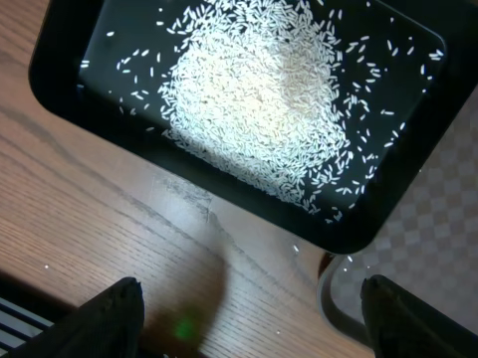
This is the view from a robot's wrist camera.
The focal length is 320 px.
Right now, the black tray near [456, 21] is two hundred thirty-two millimetres from the gripper tips.
